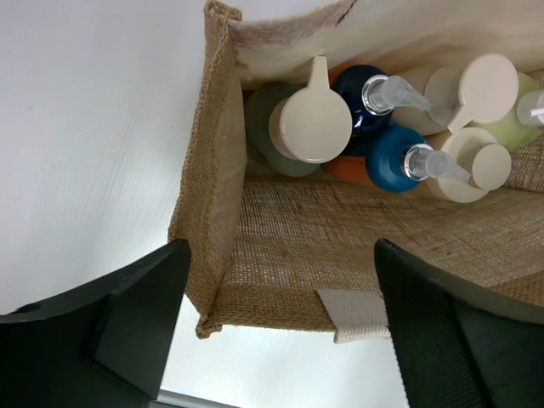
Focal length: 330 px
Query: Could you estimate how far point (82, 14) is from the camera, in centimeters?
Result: 33.0 centimeters
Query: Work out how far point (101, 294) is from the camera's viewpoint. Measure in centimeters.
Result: 8.5 centimeters
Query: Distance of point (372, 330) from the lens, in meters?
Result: 0.180 meters
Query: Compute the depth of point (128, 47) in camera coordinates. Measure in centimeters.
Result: 34.4 centimeters
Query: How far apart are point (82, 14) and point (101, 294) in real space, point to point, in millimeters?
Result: 359 millimeters
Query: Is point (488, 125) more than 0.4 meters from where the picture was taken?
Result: Nope
